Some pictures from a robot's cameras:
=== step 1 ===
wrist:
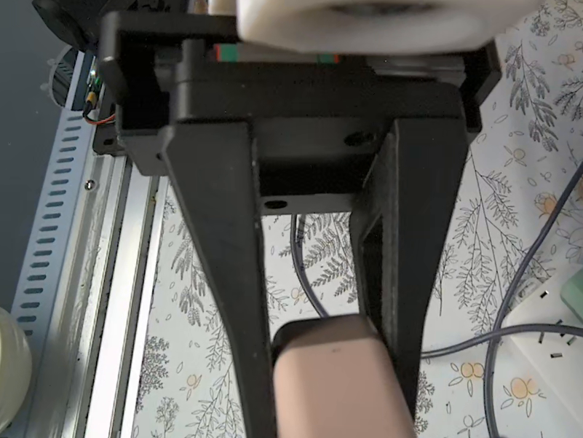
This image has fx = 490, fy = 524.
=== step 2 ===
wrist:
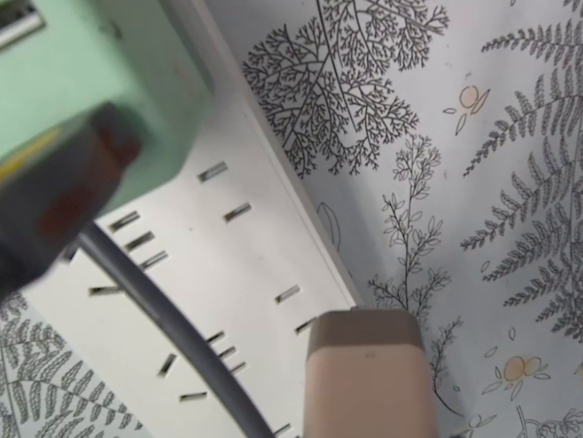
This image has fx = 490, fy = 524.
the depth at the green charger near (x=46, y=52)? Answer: 3 inches
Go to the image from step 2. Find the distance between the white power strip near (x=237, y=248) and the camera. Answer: 6 inches
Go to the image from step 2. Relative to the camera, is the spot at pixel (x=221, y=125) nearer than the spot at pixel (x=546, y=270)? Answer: Yes
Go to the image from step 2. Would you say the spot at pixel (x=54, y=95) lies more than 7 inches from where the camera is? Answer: No
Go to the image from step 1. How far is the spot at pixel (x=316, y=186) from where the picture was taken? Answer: 6 inches
